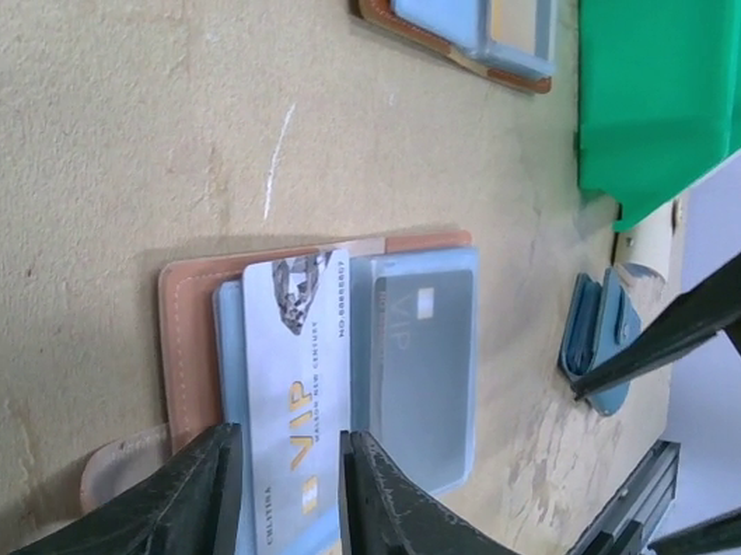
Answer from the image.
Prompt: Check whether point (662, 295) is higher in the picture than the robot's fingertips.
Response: yes

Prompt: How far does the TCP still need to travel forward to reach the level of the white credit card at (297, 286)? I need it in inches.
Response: roughly 1.8 inches

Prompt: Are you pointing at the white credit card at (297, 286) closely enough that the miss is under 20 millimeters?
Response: yes

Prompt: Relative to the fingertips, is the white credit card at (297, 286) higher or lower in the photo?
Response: higher

